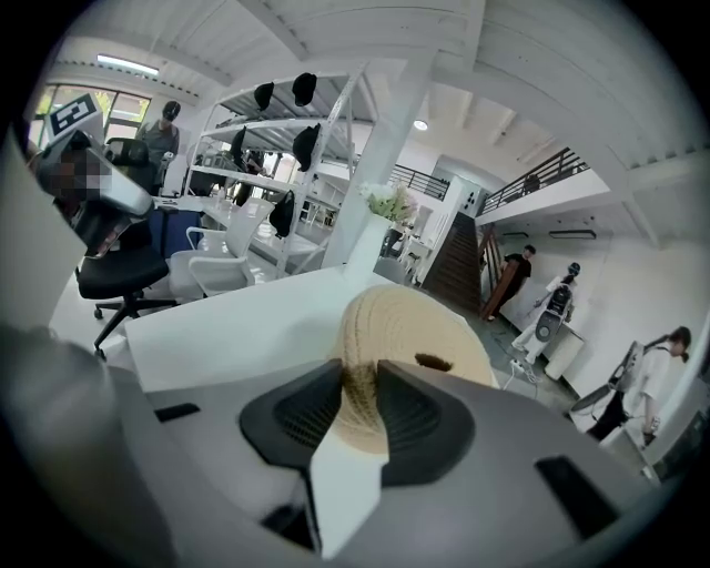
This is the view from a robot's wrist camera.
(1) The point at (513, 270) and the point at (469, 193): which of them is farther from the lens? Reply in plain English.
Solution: The point at (469, 193).
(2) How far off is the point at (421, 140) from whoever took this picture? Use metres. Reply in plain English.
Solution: The camera is 4.83 m from the point at (421, 140).
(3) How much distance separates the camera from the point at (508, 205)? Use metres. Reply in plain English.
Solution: Looks like 3.01 m.
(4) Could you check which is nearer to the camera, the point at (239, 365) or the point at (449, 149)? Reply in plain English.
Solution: The point at (239, 365), by the look of it.
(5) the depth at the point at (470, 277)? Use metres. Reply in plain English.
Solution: It's about 3.37 m away.
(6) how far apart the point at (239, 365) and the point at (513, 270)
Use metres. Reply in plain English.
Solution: Best guess: 3.61 m.
